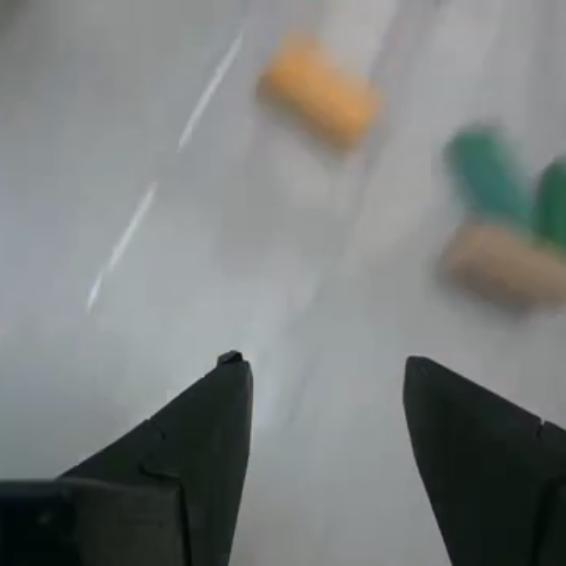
Q1. Horizontal direction for moving the tan cylinder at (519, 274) to the orange block at (327, 95)? (left/right)
A1. left

Q2. From this view, does the orange block at (327, 95) appear wider than 70 mm?
A2. No

Q3. Moving the tan cylinder toward the orange block at (327, 95): up or down, as seen in the picture?
A3. up

